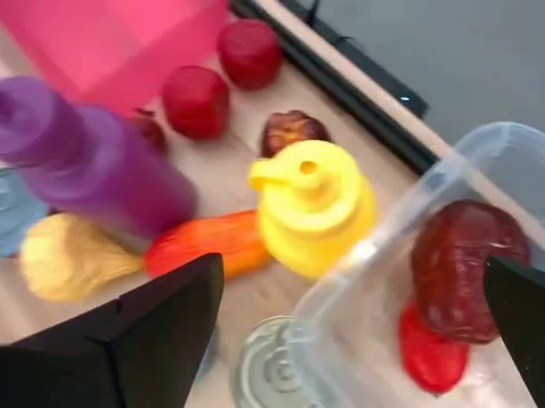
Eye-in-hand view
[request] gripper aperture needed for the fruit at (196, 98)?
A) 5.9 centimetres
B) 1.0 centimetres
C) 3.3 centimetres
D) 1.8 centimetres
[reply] A
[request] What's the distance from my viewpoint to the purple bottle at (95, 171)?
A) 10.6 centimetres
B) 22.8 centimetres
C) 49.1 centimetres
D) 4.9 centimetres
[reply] B
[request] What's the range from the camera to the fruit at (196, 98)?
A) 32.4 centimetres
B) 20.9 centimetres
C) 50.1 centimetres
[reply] A
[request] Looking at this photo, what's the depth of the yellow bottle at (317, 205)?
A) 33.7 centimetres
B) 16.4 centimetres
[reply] B
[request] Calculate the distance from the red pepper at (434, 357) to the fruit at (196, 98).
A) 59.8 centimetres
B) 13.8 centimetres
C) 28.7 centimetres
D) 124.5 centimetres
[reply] C
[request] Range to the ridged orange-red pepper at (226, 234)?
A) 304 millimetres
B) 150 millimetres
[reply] A
